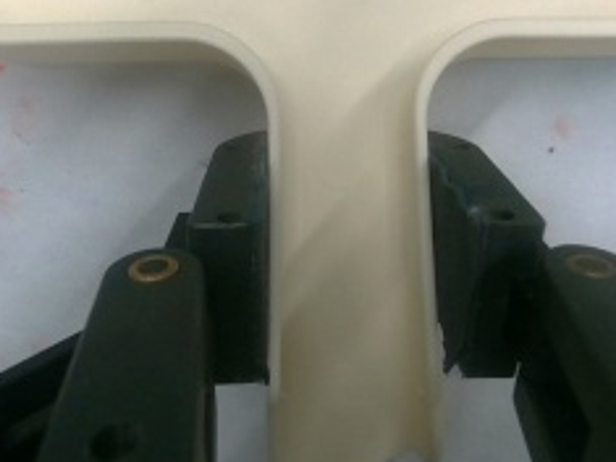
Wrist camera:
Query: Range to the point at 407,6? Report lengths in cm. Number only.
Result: 10.0
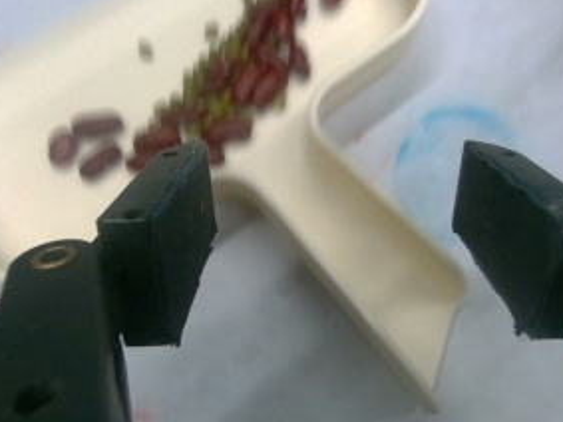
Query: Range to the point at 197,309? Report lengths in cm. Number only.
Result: 12.9
